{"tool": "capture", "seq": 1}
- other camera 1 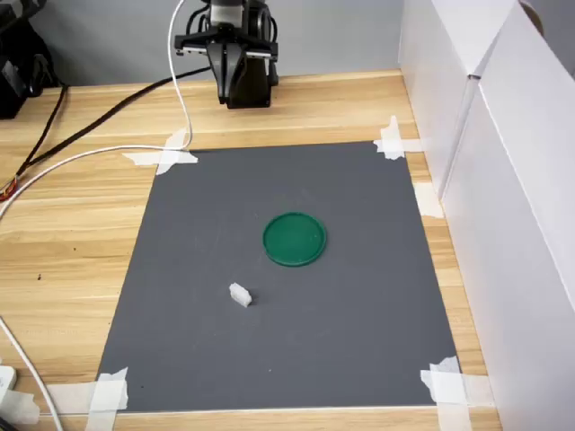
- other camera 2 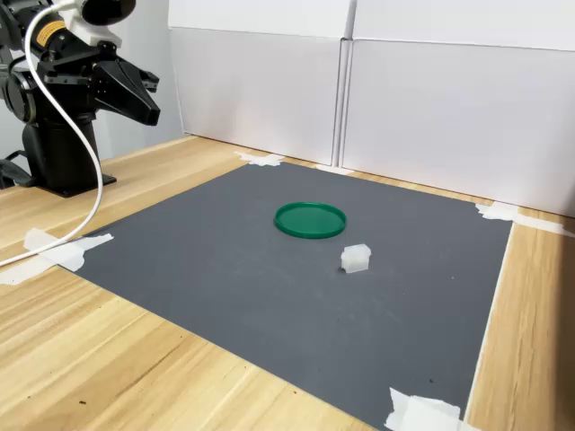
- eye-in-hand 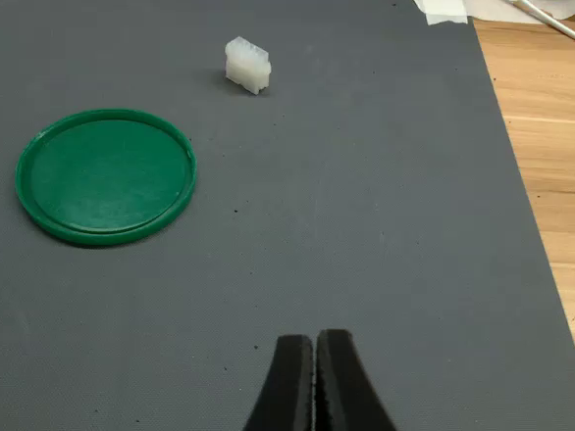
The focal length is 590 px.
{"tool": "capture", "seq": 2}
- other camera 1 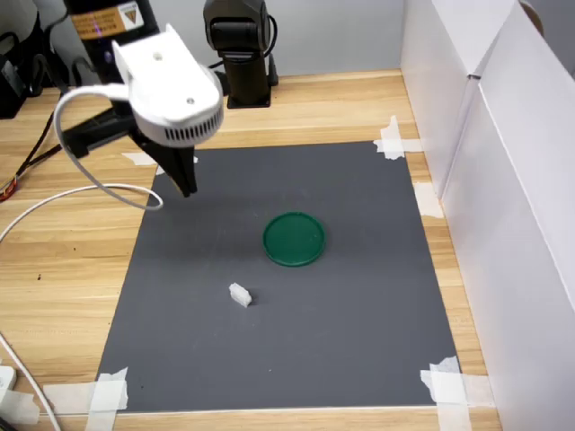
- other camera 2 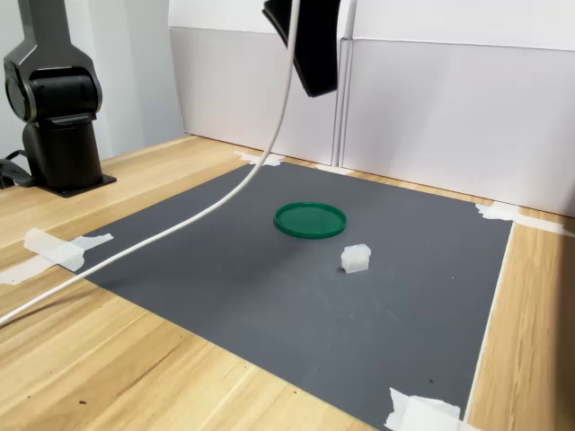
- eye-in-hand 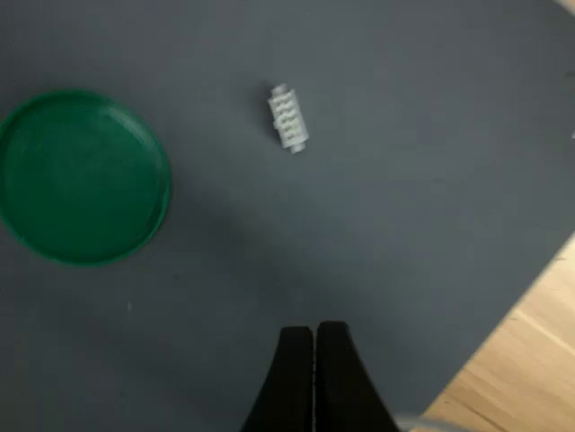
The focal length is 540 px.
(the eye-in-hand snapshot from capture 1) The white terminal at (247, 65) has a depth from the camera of 34.4 cm.
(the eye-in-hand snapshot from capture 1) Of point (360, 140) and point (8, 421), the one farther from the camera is point (360, 140).
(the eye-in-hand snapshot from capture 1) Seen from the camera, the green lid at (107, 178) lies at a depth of 30.1 cm.
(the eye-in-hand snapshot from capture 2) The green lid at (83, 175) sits 26.4 cm from the camera.
